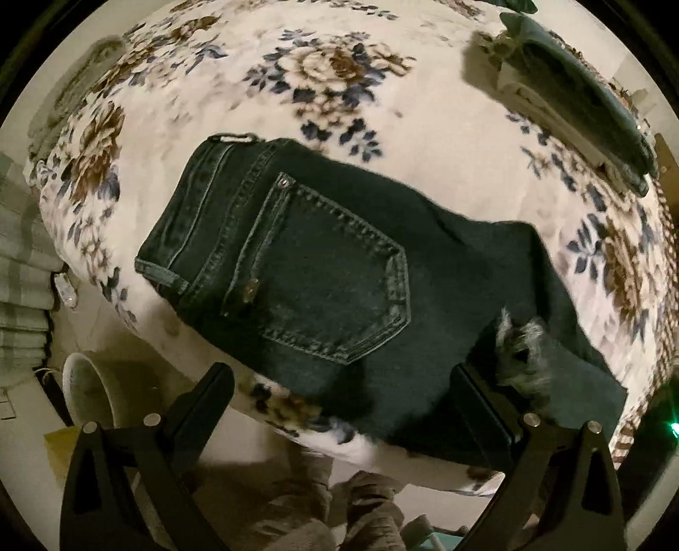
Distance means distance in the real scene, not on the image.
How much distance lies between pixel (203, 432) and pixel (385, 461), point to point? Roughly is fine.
I'd say 170 millimeters.

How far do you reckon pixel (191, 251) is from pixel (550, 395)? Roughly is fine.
About 300 millimeters, straight-line.

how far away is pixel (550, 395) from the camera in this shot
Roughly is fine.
I'd estimate 135 millimeters.

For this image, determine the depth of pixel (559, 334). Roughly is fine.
It's roughly 179 millimeters from the lens.

